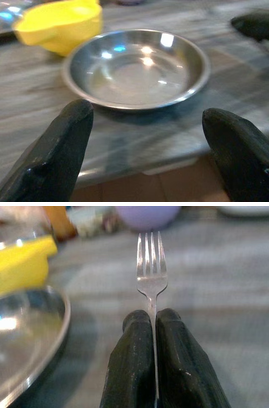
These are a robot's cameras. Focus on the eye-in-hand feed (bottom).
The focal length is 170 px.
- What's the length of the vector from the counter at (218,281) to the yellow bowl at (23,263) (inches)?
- Approx. 8.7 inches
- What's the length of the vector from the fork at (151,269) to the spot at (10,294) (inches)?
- Approx. 6.1 inches
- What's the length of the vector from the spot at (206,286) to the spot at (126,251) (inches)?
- Approx. 6.2 inches
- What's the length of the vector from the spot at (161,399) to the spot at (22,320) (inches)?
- Approx. 6.4 inches
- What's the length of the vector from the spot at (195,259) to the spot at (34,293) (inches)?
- Approx. 7.6 inches
